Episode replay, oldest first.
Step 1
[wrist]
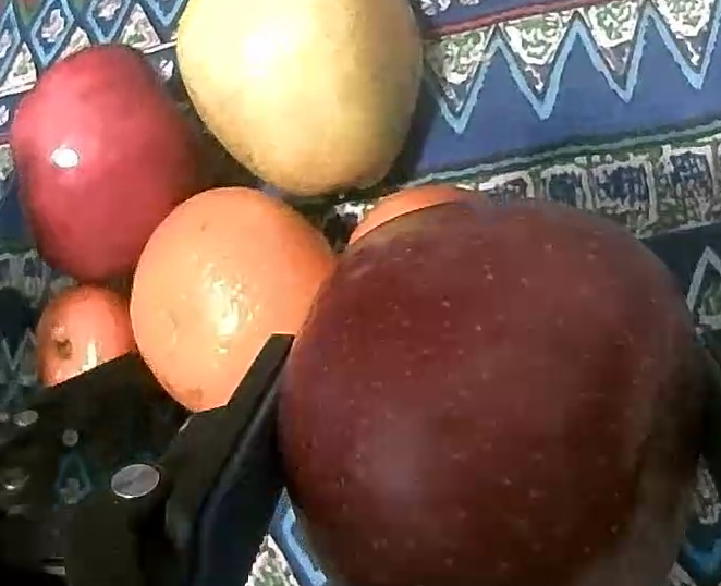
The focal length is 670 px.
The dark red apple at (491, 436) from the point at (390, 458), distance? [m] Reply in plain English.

In the real scene, the dark red apple at (491, 436) and the point at (390, 458) are separated by 0.012 meters, point to point.

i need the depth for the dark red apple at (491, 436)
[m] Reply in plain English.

The range from the camera to the dark red apple at (491, 436) is 0.071 meters.

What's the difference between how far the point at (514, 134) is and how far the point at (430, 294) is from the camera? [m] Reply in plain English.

Taking the point at (430, 294) as the reference, the point at (514, 134) is farther away by 0.115 meters.

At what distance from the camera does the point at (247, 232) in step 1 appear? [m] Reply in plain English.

The point at (247, 232) in step 1 has a depth from the camera of 0.166 meters.

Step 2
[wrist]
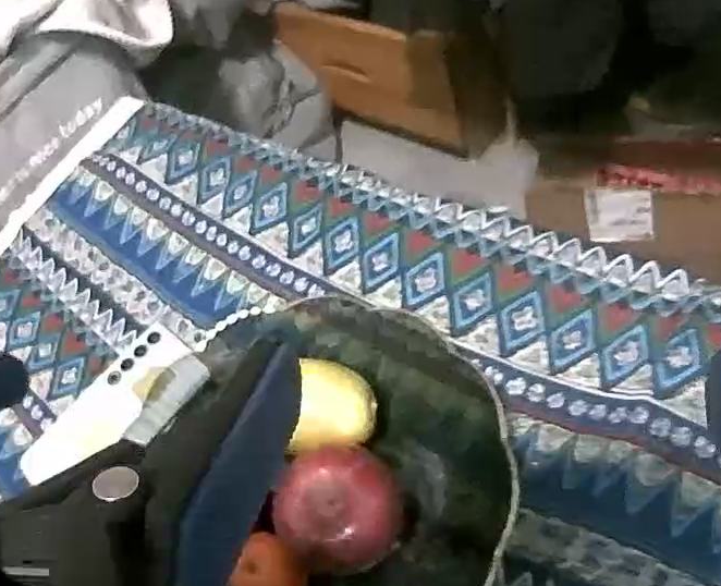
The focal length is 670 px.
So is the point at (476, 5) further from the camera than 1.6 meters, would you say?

no

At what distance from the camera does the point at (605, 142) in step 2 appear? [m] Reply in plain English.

The point at (605, 142) in step 2 appears at a camera distance of 0.777 meters.

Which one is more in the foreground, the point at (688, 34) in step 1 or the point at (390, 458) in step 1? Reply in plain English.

In the depth comparison of the point at (688, 34) in step 1 and the point at (390, 458) in step 1, the closer one is the point at (390, 458) in step 1.

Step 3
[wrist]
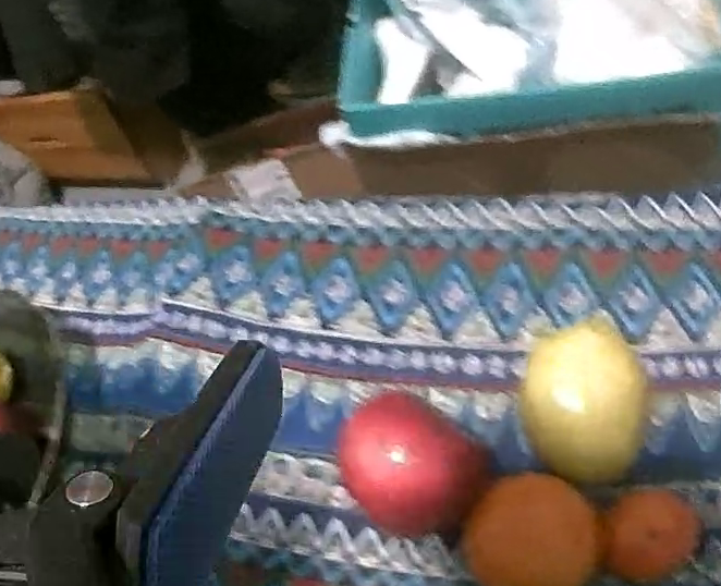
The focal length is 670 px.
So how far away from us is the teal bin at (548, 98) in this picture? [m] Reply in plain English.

The teal bin at (548, 98) lies at roughly 0.497 meters from the camera.

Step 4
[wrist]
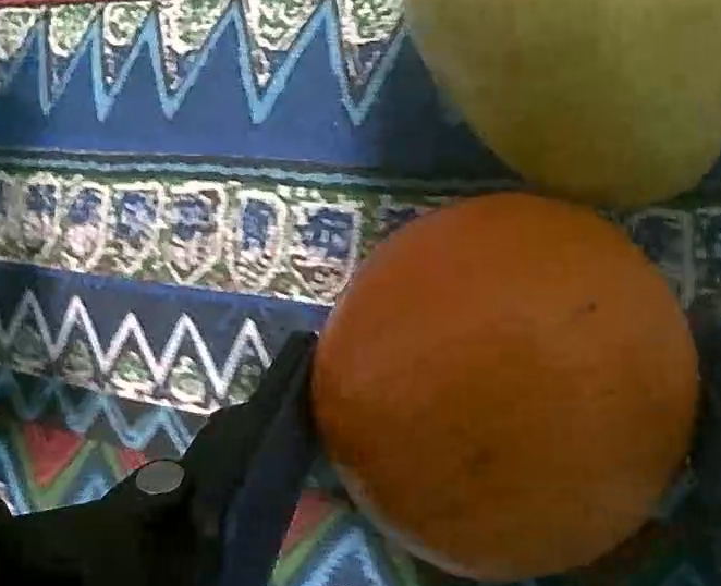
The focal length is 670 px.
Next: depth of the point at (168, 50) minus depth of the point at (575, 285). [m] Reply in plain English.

The front-to-back separation from the point at (575, 285) back to the point at (168, 50) is 0.077 meters.

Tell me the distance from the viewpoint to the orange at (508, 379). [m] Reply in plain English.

Along the camera's viewing axis, the orange at (508, 379) is 0.089 meters out.

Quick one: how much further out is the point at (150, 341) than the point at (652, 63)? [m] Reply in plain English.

Depth-wise, the point at (150, 341) exceeds the point at (652, 63) by 0.081 meters.

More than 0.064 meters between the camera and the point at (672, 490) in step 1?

yes

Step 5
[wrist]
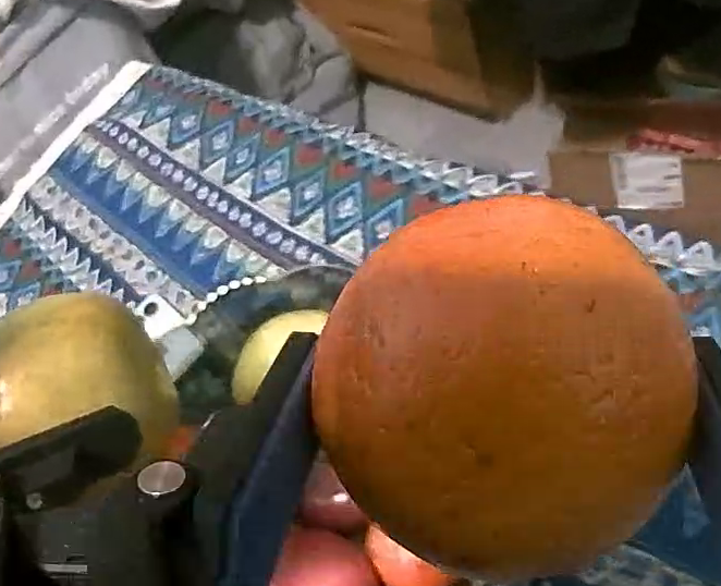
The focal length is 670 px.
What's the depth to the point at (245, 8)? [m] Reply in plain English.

The distance from the camera to the point at (245, 8) is 0.906 meters.

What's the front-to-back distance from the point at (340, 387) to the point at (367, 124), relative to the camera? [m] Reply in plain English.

The depth offset of the point at (367, 124) relative to the point at (340, 387) is 0.932 meters.

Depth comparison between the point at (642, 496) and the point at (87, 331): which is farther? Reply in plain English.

From the camera's viewpoint, the farther of the point at (642, 496) and the point at (87, 331) is the point at (87, 331).

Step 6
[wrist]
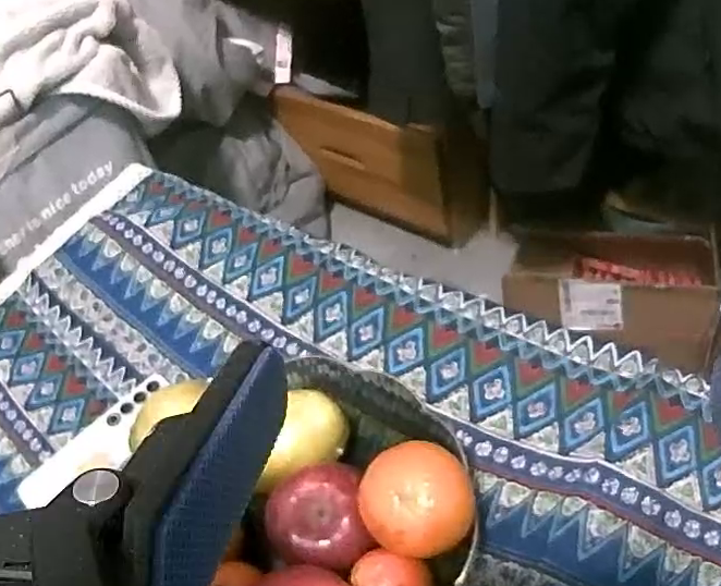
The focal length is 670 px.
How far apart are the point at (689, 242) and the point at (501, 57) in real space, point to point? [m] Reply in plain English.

A string stretched from the point at (689, 242) to the point at (501, 57) would measure 0.384 meters.

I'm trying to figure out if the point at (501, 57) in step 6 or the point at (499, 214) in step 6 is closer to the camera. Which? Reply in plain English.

In the depth comparison of the point at (501, 57) in step 6 and the point at (499, 214) in step 6, the closer one is the point at (501, 57) in step 6.

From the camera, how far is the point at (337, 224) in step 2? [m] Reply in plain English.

The depth of the point at (337, 224) in step 2 is 0.490 meters.

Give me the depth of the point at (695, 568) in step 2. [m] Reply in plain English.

In camera coordinates, the point at (695, 568) in step 2 has a depth of 0.294 meters.

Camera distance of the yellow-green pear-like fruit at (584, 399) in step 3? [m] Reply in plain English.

From the lens, the yellow-green pear-like fruit at (584, 399) in step 3 is about 0.293 meters away.

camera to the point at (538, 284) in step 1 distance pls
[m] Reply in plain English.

Relative to the camera, the point at (538, 284) in step 1 sits at a depth of 0.077 meters.

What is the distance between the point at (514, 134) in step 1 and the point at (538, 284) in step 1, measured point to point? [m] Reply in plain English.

A straight line from the point at (514, 134) in step 1 to the point at (538, 284) in step 1 would be 0.129 meters long.

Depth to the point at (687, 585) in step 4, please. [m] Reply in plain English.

In camera coordinates, the point at (687, 585) in step 4 has a depth of 0.123 meters.

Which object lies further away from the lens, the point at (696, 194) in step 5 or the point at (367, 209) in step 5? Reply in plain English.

Ranking the point at (696, 194) in step 5 and the point at (367, 209) in step 5 by depth, the farther comes out as the point at (696, 194) in step 5.

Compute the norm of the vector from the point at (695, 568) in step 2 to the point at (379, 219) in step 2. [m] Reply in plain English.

The real-world distance between the point at (695, 568) in step 2 and the point at (379, 219) in step 2 is approximately 0.308 meters.

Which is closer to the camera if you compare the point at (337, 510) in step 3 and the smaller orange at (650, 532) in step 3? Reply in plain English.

The point at (337, 510) in step 3 and the smaller orange at (650, 532) in step 3 differ in depth, and the closer of them is the smaller orange at (650, 532) in step 3.

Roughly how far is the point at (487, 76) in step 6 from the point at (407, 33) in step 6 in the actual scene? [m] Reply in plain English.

The straight-line distance between the point at (487, 76) in step 6 and the point at (407, 33) in step 6 is 0.109 meters.

